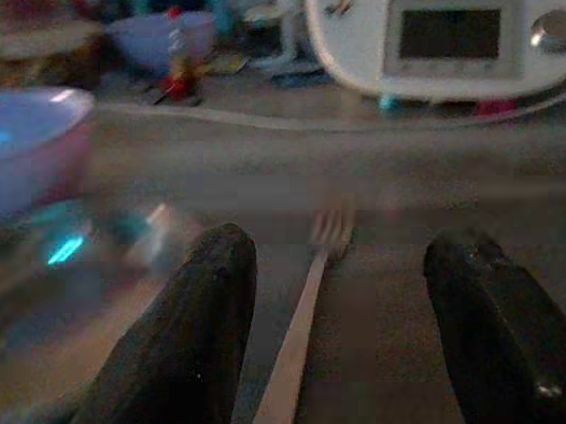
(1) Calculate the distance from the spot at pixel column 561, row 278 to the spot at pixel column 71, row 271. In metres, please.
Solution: 0.232 m.
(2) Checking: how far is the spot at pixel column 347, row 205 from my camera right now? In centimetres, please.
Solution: 26.3 cm.
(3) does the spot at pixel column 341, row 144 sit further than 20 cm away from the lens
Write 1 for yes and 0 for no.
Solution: 1
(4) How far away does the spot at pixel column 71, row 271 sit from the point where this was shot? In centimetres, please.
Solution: 22.3 cm.
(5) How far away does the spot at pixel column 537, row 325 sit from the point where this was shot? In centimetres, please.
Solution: 6.1 cm.
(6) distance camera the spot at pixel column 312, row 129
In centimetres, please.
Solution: 38.3 cm.
